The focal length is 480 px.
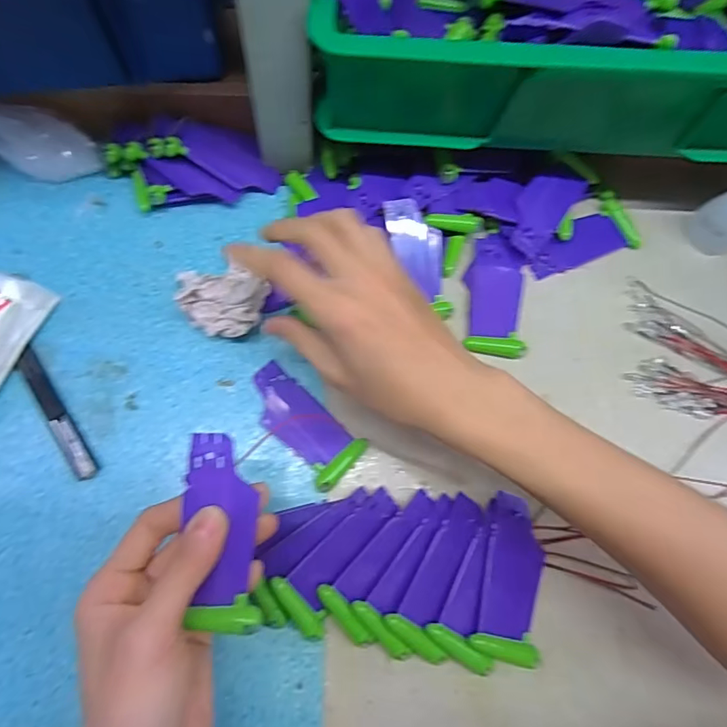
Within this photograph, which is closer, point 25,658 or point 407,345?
point 407,345

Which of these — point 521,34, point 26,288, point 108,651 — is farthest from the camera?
point 26,288

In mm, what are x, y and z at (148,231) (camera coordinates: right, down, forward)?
(-173, -106, 362)

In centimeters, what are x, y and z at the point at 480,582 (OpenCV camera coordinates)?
(6.8, 12.8, 30.3)

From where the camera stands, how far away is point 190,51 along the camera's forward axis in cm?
30.0

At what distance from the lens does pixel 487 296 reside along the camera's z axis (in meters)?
0.363

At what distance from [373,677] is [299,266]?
240 mm

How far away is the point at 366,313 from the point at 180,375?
6.68 inches

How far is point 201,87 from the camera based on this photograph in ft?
1.090

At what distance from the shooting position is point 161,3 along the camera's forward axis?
0.266 metres

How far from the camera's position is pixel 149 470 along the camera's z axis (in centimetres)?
31.5

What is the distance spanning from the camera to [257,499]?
23.9 cm

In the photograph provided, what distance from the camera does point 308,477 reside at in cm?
32.2

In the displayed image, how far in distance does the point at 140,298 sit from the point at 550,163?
1.107ft

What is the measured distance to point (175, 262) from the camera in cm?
35.7

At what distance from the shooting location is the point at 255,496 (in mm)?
239

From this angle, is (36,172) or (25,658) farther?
(36,172)

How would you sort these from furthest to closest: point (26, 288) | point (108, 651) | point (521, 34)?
point (26, 288)
point (521, 34)
point (108, 651)

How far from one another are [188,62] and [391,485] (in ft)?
1.054

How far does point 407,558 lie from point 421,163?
0.277m

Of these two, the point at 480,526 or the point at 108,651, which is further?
the point at 480,526

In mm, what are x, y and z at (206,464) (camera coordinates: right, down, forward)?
(-79, 50, 236)

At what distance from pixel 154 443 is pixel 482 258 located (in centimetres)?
27.4
